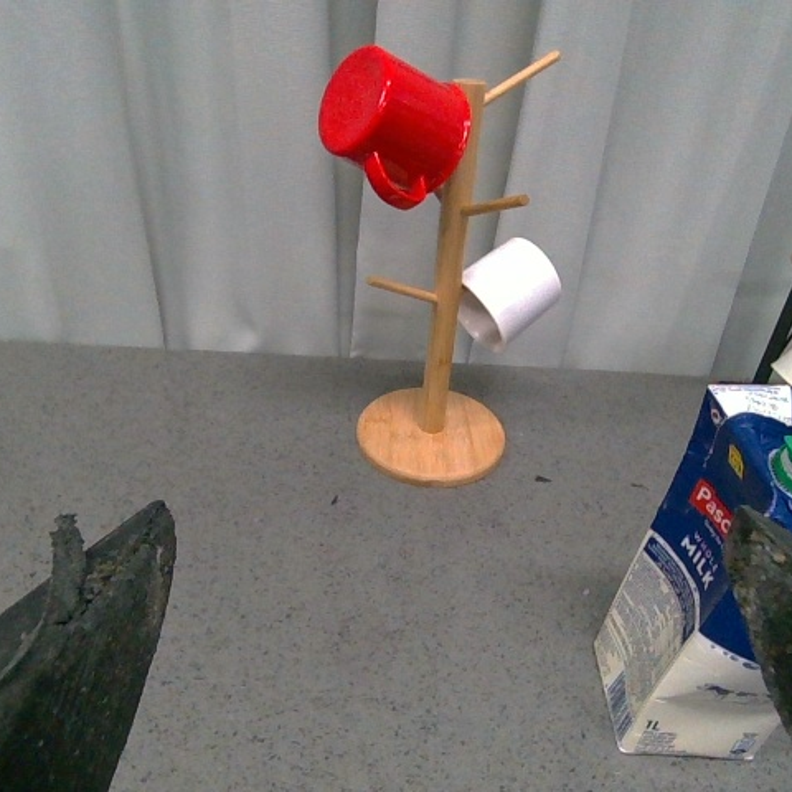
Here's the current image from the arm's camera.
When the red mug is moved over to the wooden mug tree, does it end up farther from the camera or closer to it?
Farther.
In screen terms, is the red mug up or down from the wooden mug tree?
Up.
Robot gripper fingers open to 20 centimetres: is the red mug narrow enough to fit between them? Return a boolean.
True
